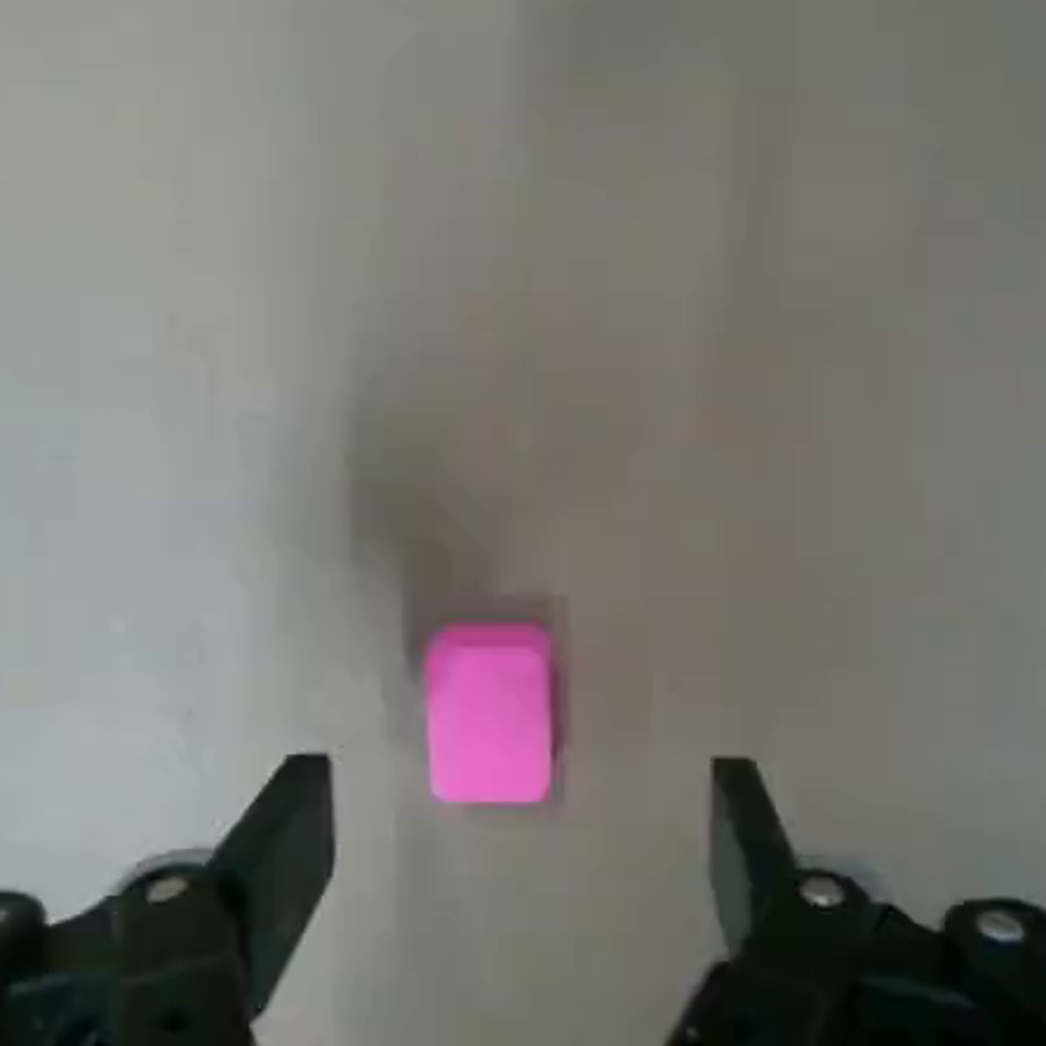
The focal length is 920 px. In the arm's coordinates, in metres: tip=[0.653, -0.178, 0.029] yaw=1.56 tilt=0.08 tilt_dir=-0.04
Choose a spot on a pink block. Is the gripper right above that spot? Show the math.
Pink block: at (487, 671)
Spot straight below the gripper: (531, 739)
Error right in the image: about -0.008 m
Error up in the image: about 0.014 m
Image right, in the arm's axes = (cos(yaw), sin(yaw)) = (cos(1.56), sin(1.56)) = (0.011, 1.000)
Image up, in the arm's axes = (-sin(yaw), cos(yaw)) = (-1.000, 0.011)
Move = error right * image right + error up * image up = -0.008 * (0.011, 1.000) + 0.014 * (-1.000, 0.011) = (-0.014, -0.008) m
Target = tip + move = (0.653, -0.178) + (-0.014, -0.008) = (0.639, -0.186) m
Distance to move = sqrt((-0.014)^2 + (-0.008)^2) = 0.016 m
Lined up (within 0.02 m)? 0.016 < 0.02, so yes
